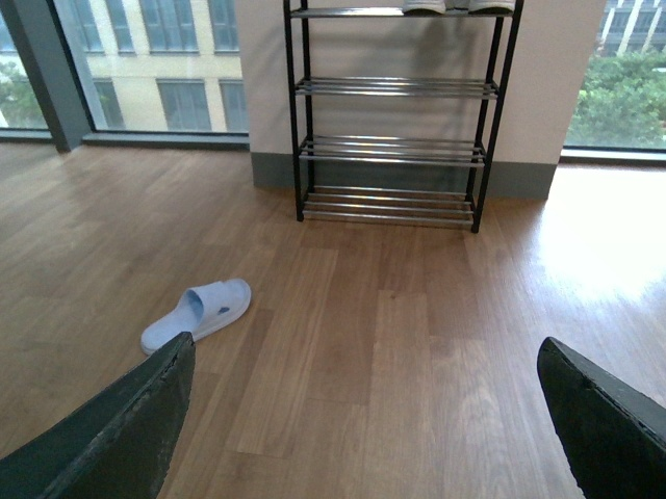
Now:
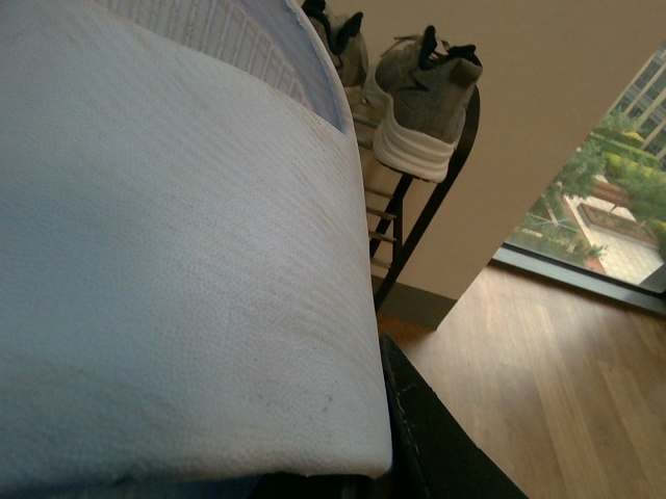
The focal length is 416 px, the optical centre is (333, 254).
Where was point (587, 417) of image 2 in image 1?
out of view
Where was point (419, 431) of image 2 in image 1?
on the gripper
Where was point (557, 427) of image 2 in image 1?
out of view
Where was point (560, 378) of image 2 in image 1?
out of view
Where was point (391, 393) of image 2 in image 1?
on the gripper
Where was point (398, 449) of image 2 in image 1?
on the gripper
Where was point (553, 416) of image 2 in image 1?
out of view
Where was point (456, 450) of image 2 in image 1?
on the gripper
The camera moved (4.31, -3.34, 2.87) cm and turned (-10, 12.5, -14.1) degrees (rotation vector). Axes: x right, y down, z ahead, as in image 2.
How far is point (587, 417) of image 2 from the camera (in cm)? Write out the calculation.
In image 1: out of view, so can't triangulate
Depth ≈ 93.5 cm
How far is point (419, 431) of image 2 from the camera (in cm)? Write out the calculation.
In image 1: it moves with the camera, so can't triangulate
Depth ≈ 6.6 cm
